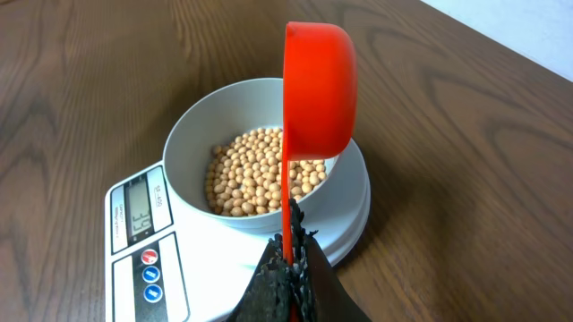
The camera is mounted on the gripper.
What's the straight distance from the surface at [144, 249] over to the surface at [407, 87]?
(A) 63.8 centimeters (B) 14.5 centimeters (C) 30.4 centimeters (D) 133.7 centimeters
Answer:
C
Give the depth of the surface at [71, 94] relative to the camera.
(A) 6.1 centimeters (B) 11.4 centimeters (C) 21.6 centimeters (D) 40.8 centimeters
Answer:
D
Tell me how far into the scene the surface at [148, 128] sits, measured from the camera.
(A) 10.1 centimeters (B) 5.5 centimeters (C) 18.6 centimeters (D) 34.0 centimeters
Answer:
D
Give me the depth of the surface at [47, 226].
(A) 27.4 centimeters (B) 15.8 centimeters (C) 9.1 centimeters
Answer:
A
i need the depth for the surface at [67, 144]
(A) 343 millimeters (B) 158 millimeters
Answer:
A
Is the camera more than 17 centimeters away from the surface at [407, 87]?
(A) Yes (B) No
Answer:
A
